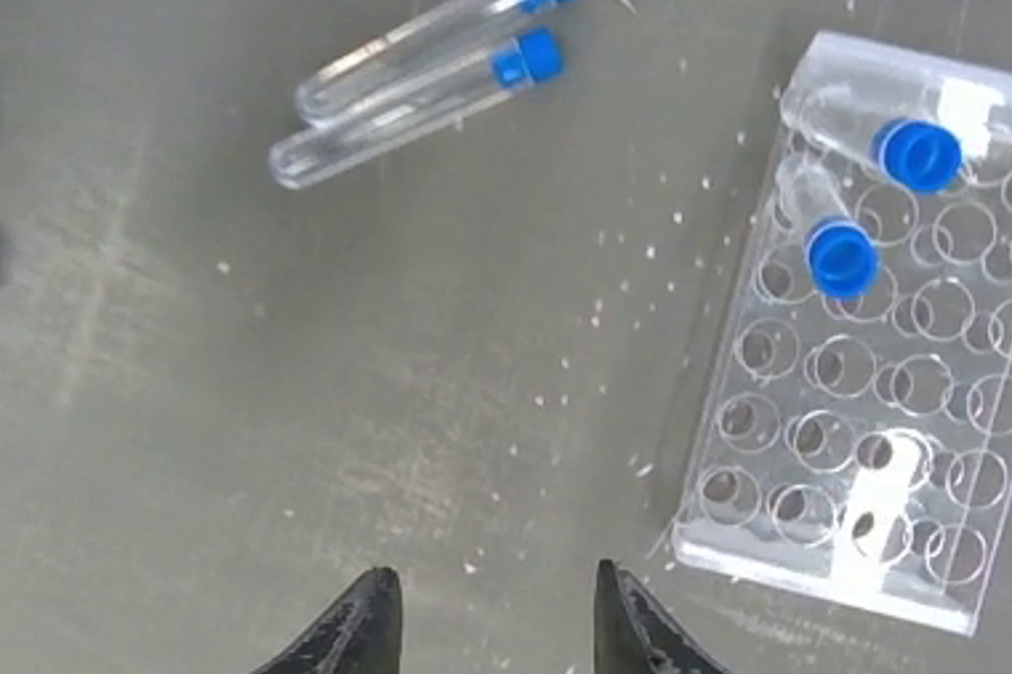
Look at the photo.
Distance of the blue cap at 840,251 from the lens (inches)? 8.2 inches
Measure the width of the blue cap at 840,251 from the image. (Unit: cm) 1.6 centimetres
